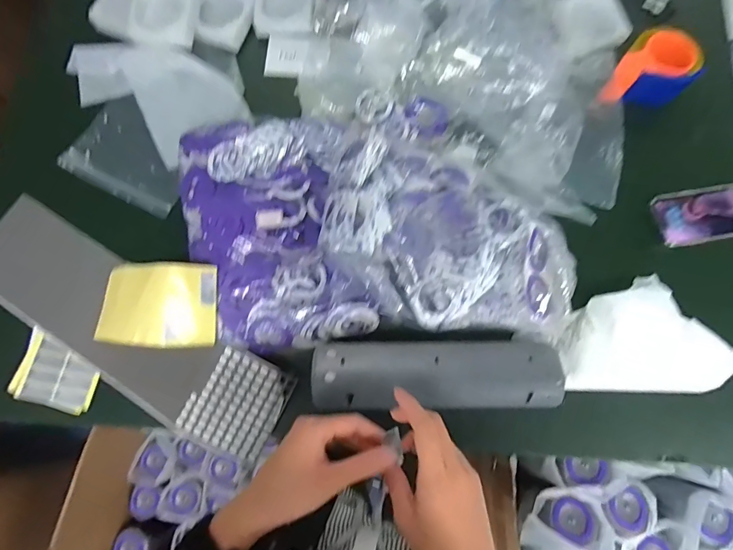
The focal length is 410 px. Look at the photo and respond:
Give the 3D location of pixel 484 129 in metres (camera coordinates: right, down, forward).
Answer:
(0.190, -0.235, 0.656)

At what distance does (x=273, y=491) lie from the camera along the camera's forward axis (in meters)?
0.331

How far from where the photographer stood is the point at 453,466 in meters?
0.316

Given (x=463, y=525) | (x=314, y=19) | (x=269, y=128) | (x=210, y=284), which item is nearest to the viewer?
(x=463, y=525)

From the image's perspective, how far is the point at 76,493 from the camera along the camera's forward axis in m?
0.740

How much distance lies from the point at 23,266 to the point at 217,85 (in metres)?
0.454

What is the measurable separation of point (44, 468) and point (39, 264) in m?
0.521

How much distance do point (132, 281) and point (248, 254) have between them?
167mm

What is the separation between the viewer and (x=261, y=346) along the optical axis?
0.561 m

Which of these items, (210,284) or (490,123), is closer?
(210,284)

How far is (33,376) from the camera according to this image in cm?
56.8

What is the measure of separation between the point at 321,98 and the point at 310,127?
8.6cm

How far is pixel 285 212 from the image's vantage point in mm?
574

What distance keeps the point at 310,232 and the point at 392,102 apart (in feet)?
0.862

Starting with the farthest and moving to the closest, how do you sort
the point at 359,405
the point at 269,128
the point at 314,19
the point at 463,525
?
1. the point at 314,19
2. the point at 269,128
3. the point at 359,405
4. the point at 463,525

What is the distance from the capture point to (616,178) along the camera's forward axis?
2.096 ft

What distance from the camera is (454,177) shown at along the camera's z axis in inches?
23.49

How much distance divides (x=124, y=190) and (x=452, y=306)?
0.535m

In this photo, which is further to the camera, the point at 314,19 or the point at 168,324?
the point at 314,19

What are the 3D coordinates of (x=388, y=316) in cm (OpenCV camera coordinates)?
(3.0, 5.6, 55.3)

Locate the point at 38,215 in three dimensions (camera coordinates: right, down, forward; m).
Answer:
(-0.550, -0.100, 0.681)

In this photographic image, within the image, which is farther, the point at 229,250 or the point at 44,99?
the point at 44,99

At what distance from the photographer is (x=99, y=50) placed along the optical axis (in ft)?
2.252
